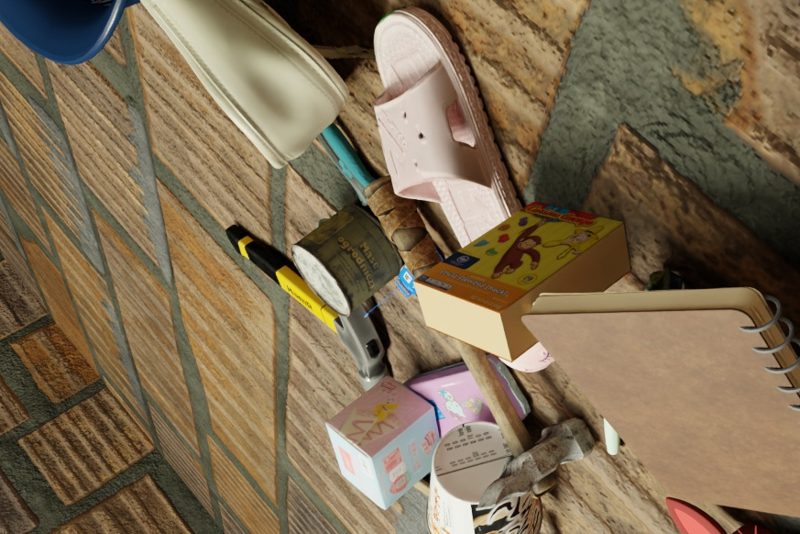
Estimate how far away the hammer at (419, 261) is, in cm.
75.7
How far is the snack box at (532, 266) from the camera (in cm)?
60.0
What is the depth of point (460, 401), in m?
0.878
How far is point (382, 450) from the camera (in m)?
0.889
